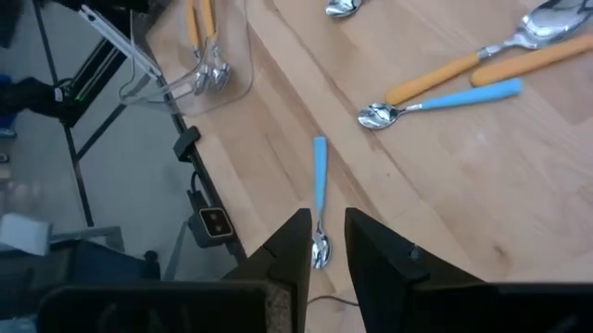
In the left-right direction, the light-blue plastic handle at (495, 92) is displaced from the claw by 18.1 cm right.
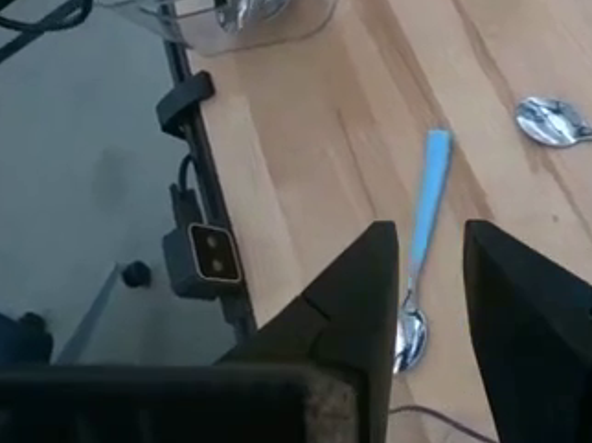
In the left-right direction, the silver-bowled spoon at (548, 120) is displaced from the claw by 9.9 cm right.
